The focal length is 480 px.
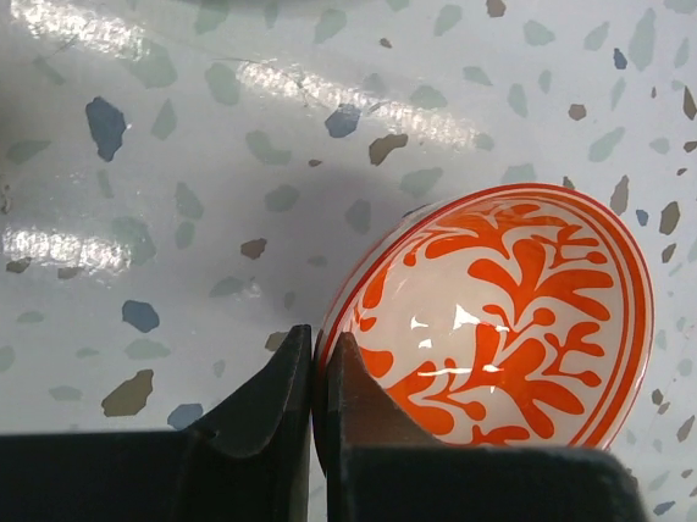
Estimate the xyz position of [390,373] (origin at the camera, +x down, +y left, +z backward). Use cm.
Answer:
(4.2, -1.5, -17.6)

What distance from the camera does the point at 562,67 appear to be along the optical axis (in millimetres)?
217

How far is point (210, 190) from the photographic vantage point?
187mm

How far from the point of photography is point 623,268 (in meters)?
0.146

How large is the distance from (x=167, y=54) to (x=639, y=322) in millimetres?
184

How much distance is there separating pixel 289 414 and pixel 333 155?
0.133 m

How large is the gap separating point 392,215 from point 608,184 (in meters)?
0.120

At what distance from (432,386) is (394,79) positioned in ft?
0.407

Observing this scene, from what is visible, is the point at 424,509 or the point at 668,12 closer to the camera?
the point at 424,509

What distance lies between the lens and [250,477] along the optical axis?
0.170 feet

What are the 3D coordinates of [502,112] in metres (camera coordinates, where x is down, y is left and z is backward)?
(-0.067, -0.070, -0.214)

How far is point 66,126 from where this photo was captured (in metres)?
0.166

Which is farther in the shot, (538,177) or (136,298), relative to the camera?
(538,177)

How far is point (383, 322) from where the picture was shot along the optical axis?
16.9 centimetres

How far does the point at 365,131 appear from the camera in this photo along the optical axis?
19.8 centimetres

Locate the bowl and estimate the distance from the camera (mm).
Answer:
[502,321], 182 mm

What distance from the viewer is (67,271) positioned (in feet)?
0.588
